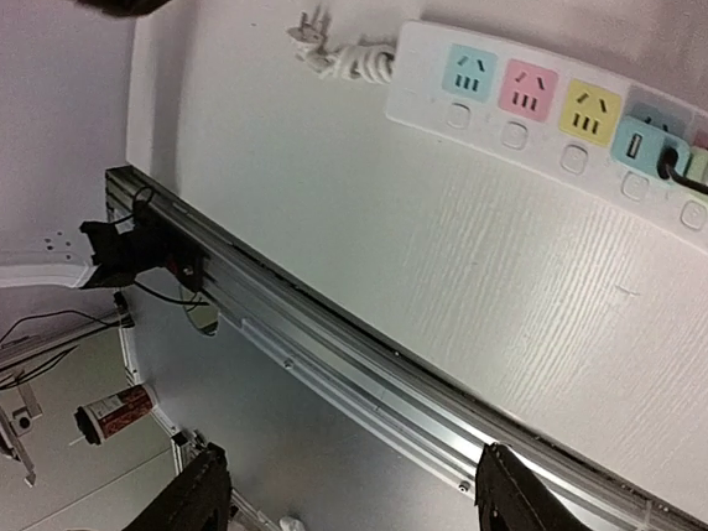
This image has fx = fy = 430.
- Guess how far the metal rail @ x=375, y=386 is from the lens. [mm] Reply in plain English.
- Relative to the camera, the metal rail @ x=375, y=386 sits at a depth of 419 mm.
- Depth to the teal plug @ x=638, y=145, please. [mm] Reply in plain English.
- The camera's distance to the teal plug @ x=638, y=145 comes out to 172 mm.
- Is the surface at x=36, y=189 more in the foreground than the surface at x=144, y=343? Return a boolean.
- True
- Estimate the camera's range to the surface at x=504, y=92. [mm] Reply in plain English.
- In this image, the depth of the surface at x=504, y=92 is roughly 246 mm.
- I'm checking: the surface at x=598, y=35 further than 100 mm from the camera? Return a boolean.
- True
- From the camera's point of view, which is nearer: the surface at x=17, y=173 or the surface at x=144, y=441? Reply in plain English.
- Comparing how far the surface at x=17, y=173 and the surface at x=144, y=441 are from the camera, the nearer is the surface at x=17, y=173.
